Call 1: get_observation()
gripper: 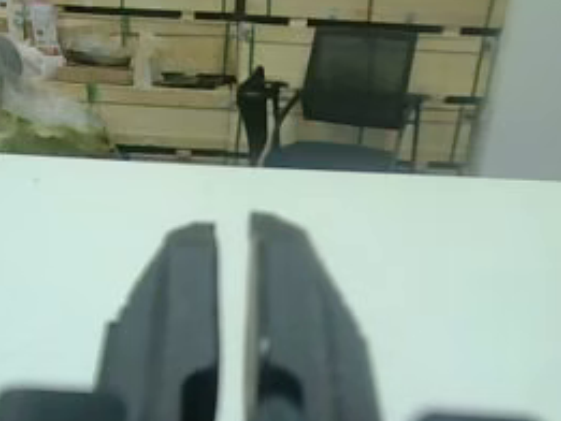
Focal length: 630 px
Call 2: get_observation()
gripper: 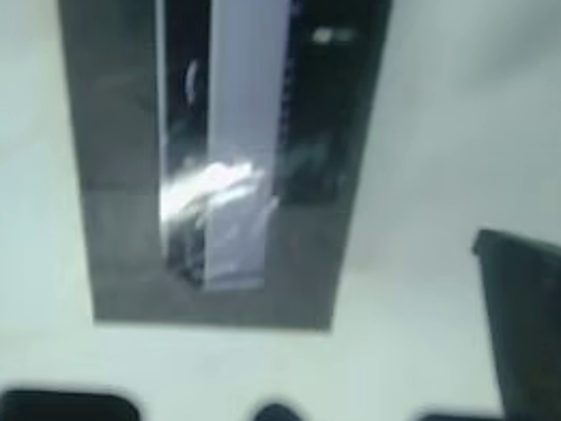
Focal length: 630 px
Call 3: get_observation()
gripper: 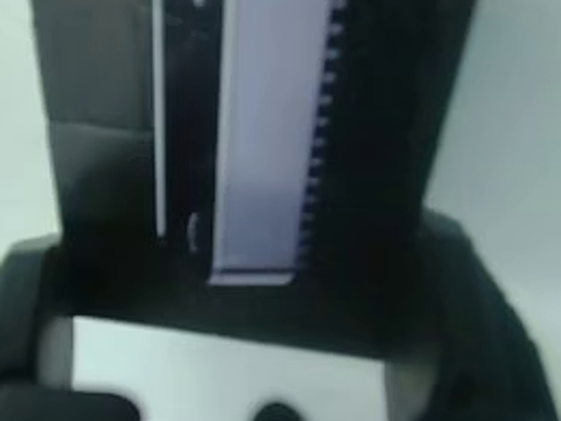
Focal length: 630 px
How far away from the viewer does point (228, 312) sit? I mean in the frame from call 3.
~0.10 metres
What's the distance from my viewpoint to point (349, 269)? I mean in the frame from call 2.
~0.16 metres
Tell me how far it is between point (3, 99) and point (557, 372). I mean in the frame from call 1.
~3.08 metres
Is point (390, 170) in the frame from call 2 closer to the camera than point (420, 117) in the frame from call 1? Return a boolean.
true
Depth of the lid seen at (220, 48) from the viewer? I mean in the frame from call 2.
~0.11 metres
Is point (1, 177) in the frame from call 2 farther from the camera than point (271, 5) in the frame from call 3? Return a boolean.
true
